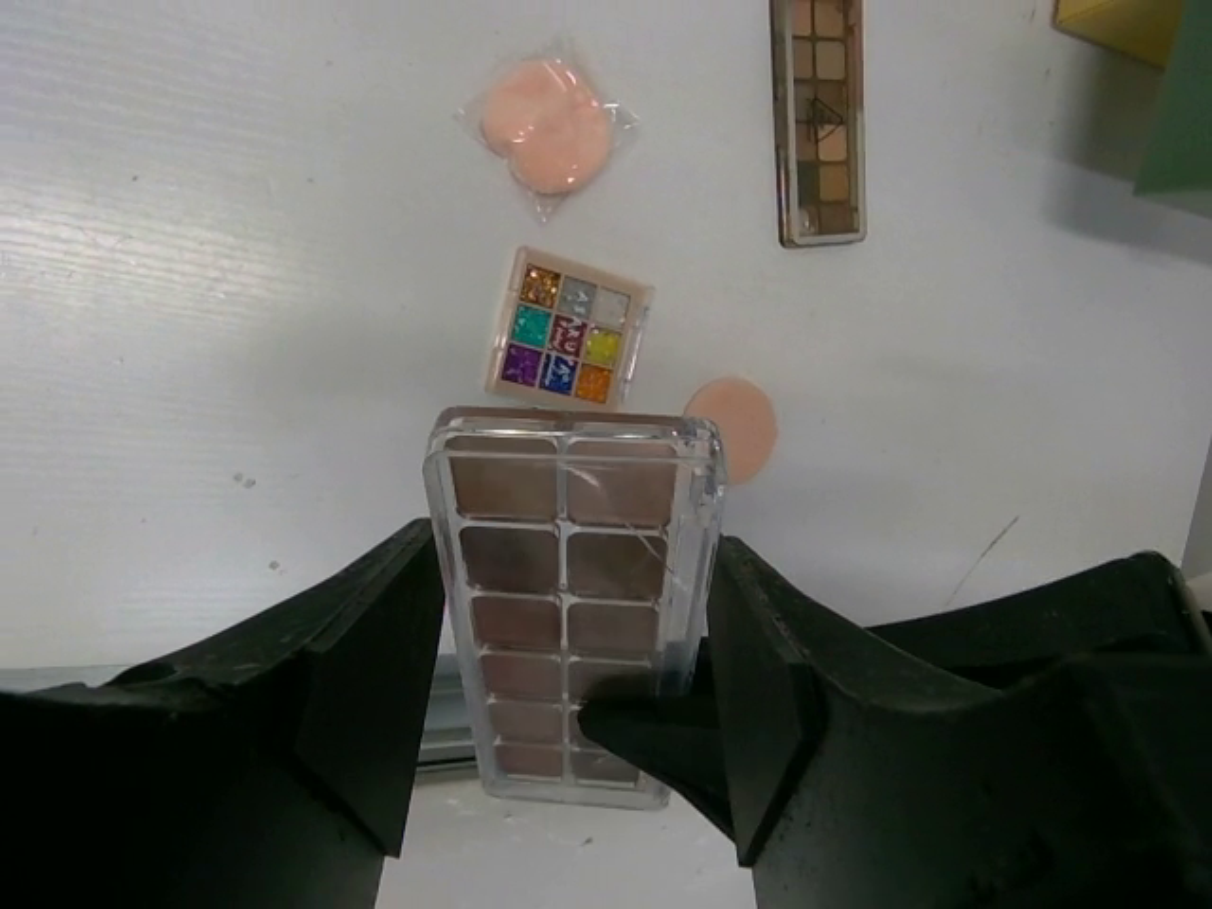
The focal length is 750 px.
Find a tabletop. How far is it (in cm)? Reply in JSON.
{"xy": [230, 379], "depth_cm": 31.3}
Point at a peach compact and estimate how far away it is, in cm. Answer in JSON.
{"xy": [737, 427], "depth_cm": 41.4}
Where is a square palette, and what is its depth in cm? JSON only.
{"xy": [565, 328], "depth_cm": 36.3}
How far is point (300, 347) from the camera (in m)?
0.32
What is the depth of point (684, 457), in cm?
13.0
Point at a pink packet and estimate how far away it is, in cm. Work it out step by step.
Pixel: (546, 124)
Endpoints: (502, 65), (596, 179)
Span in pixels = √((596 − 502)² + (179 − 65)²) = 148 px
Physical span ≈ 6.5 cm
Depth = focal length × physical span / span in pixels = 750 × 6.5 / 148 = 32.9 cm
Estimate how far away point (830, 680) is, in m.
0.07
